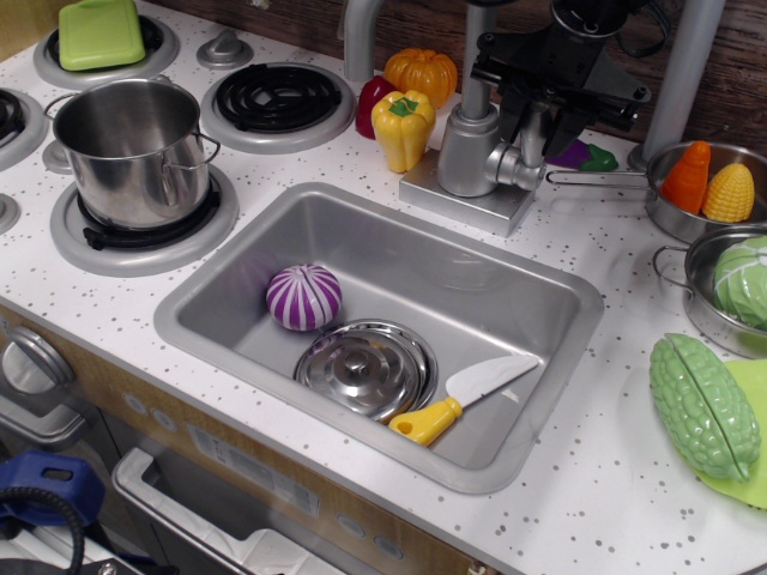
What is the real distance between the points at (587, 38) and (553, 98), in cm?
5.5
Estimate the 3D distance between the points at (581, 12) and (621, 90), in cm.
6.0
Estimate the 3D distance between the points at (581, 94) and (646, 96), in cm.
3.9
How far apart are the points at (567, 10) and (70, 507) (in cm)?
33.6
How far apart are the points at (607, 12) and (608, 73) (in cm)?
5.8
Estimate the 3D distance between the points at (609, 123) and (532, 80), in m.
0.053
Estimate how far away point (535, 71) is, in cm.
42.6
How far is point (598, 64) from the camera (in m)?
0.430
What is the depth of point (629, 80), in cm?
42.5
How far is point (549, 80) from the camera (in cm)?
42.5
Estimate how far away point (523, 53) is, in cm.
43.0
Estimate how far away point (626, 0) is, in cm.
37.0
